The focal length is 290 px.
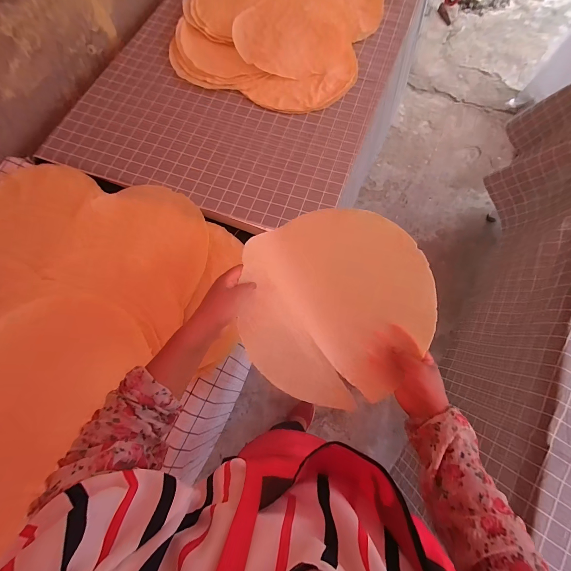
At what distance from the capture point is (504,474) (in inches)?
24.94

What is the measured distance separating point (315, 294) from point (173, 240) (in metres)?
0.384

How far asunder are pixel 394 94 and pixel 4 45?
1200mm

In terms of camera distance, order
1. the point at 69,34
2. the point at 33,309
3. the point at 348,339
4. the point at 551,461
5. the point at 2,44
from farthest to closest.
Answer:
the point at 69,34
the point at 2,44
the point at 33,309
the point at 551,461
the point at 348,339

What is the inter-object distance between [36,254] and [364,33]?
1.112 m

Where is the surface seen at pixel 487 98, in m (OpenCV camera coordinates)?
(1.213, -1.122, 1.762)

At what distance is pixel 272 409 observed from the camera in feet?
4.183

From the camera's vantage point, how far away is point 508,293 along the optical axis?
34.67 inches

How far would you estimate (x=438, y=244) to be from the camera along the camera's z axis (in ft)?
4.862

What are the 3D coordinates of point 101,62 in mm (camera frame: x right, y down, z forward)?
(-629, -760, 1002)

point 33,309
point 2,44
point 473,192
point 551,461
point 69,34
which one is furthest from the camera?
point 473,192

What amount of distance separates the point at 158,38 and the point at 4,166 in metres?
0.609

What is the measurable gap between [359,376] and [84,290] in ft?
2.150

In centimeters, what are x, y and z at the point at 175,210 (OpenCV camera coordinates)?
(-27.3, -18.5, 72.7)

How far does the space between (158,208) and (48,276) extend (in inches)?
11.65

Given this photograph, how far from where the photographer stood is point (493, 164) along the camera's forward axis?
5.462 feet

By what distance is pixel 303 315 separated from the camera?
0.507m

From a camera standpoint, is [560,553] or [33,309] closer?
[560,553]

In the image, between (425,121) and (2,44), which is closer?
(2,44)

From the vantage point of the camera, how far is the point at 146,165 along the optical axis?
779 mm

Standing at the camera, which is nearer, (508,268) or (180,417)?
(180,417)

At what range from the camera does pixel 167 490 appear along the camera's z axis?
26.5cm

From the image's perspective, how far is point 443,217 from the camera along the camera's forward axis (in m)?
1.556
